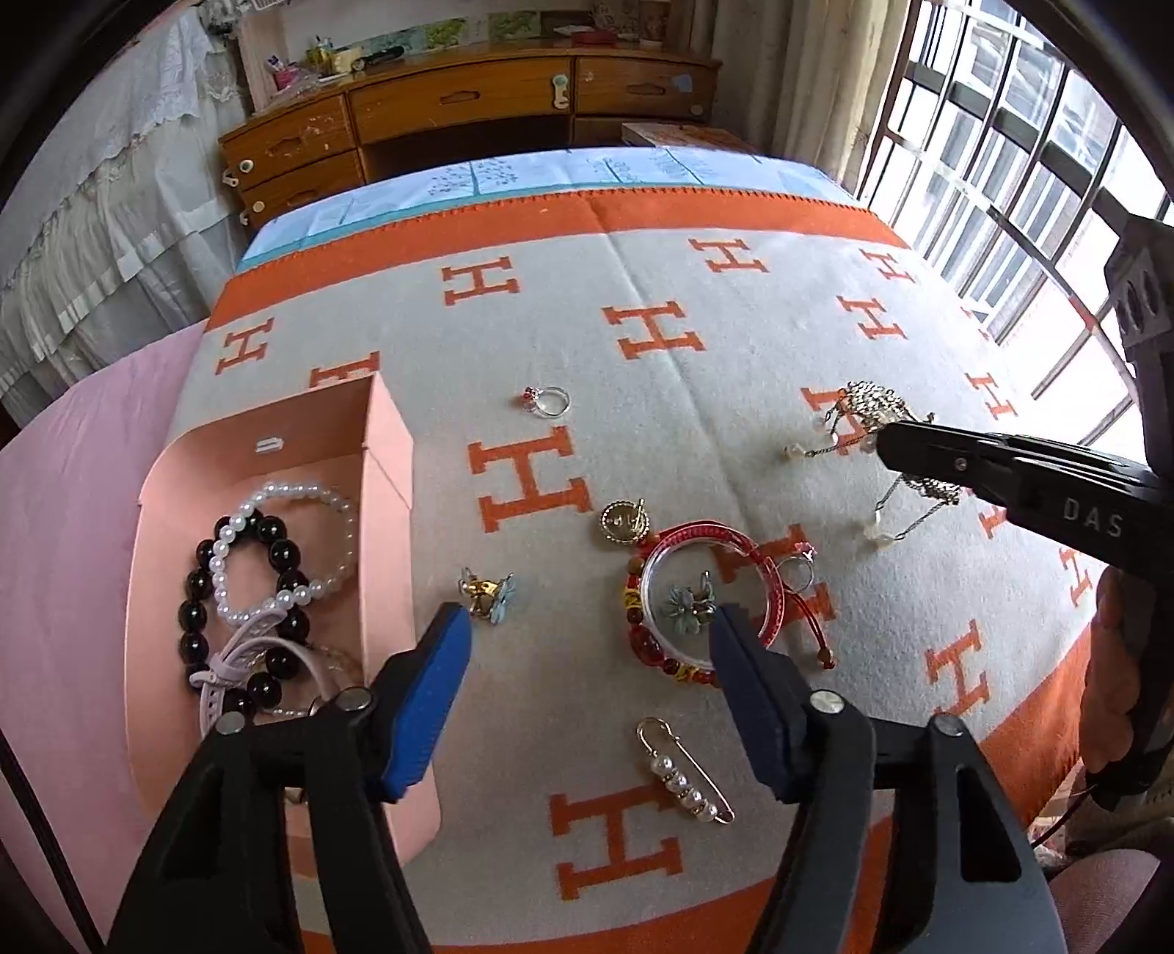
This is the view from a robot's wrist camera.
1. If a laser dot intended for the blue flower earring at (487, 591) fell on the pearl pin, would the dot be off to the left or right of where it should be?
right
2. Moving a pointer leftward across the image, is the blue flower earring at (487, 591) reached after the pearl pin?
yes
3. Does the pink box at (386, 470) come after or before the image centre in a right-to-left scan?
after
